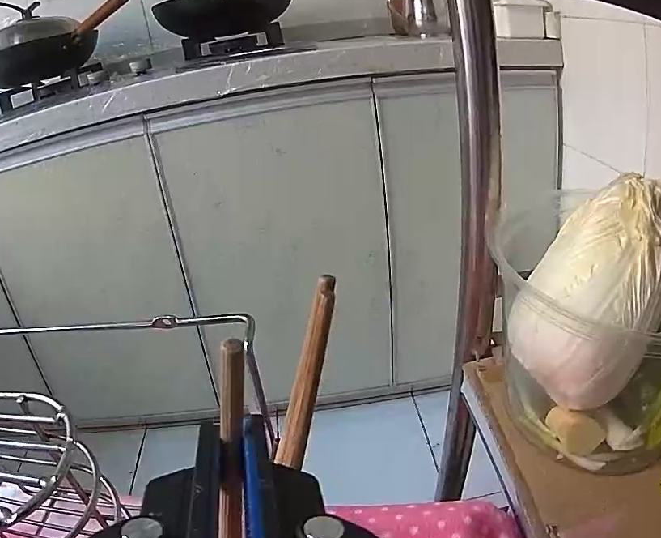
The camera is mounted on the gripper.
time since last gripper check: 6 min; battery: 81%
Q: What is the distance between the camera and the point at (124, 462) (mm)?
A: 1014 millimeters
Q: From the camera's point of view, is the point at (334, 456) more than 2000 millimeters away?
A: no
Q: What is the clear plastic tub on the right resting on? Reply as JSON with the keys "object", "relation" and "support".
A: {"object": "clear plastic tub", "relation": "on", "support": "brown board"}
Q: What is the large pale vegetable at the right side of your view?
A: It is a head of Chinese cabbage.
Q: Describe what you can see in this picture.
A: The picture shows a kitchen with pans on a stove above pale cabinets, a wire rack and wooden sticks in the foreground, and a clear tub of vegetables beside a metal post.
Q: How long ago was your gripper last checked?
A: My gripper was last checked 6 minutes ago.
Q: the cabbage tub @ (608, 322) further from lens than the steel shelf post @ (470, 176)
A: no
